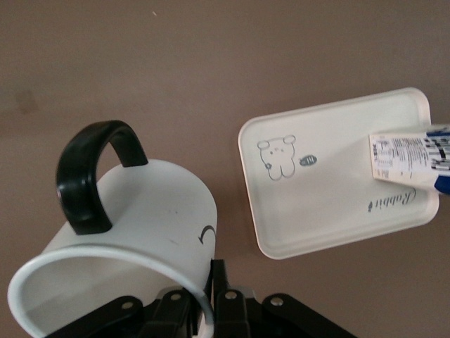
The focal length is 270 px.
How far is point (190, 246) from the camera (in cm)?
12.9
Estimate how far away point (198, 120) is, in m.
0.400
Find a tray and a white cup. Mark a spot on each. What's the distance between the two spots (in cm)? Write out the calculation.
Tray: at (316, 197), depth ≈ 42.9 cm
White cup: at (157, 248), depth ≈ 11.4 cm
Gap in the image plane ≈ 17.1 cm
Depth gap = 42.9 - 11.4 = 31.5 cm
Straight-line distance = sqrt(gap in the image plane^2 + depth gap^2) = sqrt(17.1^2 + 31.5^2) = 35.8 cm
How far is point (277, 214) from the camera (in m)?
0.425
